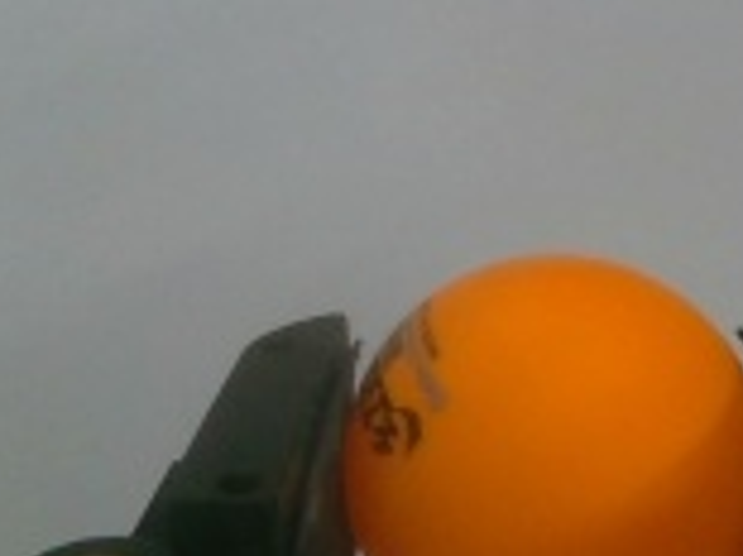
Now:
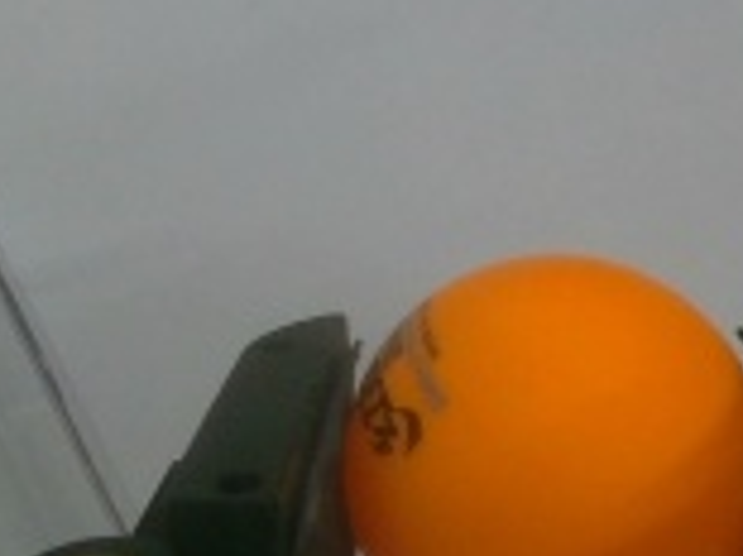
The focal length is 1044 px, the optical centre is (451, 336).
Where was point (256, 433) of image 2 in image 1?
on the gripper
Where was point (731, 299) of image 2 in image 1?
hidden
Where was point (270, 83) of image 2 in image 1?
out of view
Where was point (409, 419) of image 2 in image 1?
on the gripper
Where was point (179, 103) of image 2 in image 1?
out of view
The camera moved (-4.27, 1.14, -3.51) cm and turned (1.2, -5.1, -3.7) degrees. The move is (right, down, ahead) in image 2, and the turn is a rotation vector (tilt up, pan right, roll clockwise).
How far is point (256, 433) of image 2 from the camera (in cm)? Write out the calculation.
In image 1: it moves with the camera, so can't triangulate
Estimated depth ≈ 8.0 cm
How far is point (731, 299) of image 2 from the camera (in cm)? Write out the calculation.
In image 1: hidden, so can't triangulate
Estimated depth ≈ 25.9 cm
